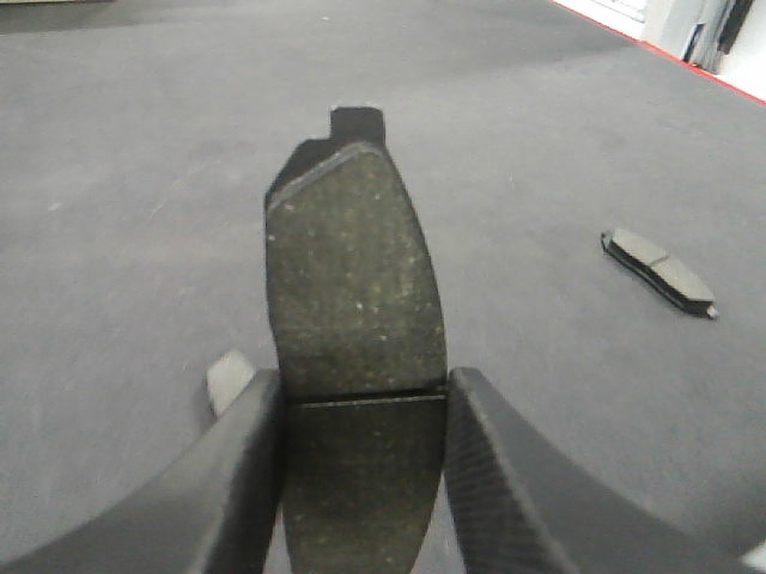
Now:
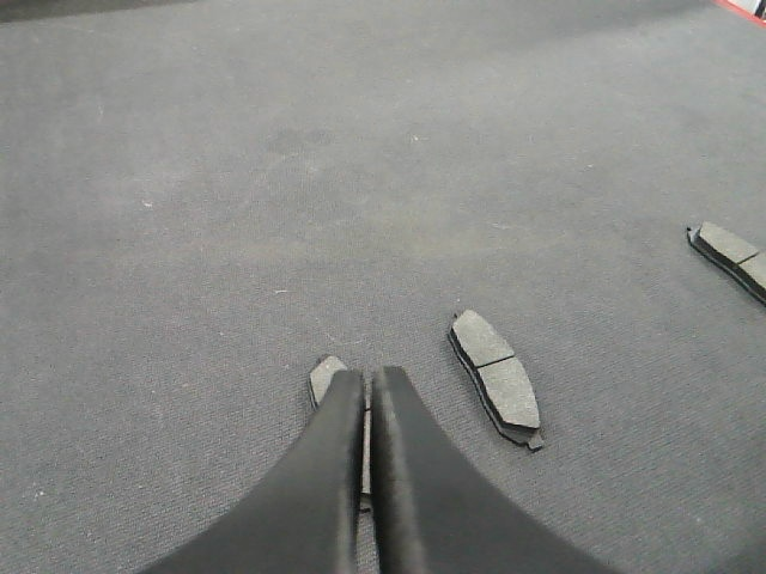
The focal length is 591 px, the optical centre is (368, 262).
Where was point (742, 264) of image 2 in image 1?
[653, 266]
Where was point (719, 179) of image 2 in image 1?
[634, 193]
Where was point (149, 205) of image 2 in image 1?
[54, 208]
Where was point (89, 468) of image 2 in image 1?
out of view
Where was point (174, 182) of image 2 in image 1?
[85, 186]
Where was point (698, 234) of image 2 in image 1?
[612, 240]
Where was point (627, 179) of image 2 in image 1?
[546, 192]
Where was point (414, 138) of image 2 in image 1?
hidden
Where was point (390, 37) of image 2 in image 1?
[324, 63]
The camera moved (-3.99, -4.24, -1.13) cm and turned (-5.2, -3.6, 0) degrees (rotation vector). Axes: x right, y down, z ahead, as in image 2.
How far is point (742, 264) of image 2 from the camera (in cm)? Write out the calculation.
Same point in image 1: (653, 266)
Lens distortion: small
With the camera's turn undone = (653, 266) rotated by (5.2, 3.6, 0) degrees = (701, 211)
Disparity in y = 211 - 264 = -53 px
Pixels from centre = 211 - 262 = -51 px
Depth = (focal length * move down - pixels from centre * move ahead) / disparity = (591 * (-4.24) - (-51) * (-1.13)) / (-53) = (-2505.84 - 57.63) / (-53) = -2563.47 / (-53) = 48.4 cm
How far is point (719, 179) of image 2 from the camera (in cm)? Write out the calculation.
Same point in image 1: (634, 193)
Lens distortion: small
With the camera's turn undone = (634, 193) rotated by (5.2, 3.6, 0) degrees = (685, 135)
Disparity in y = 135 - 179 = -44 px
Pixels from centre = 135 - 262 = -127 px
Depth = (focal length * move down - pixels from centre * move ahead) / disparity = (591 * (-4.24) - (-127) * (-1.13)) / (-44) = (-2505.84 - 143.51) / (-44) = -2649.35 / (-44) = 60.2 cm
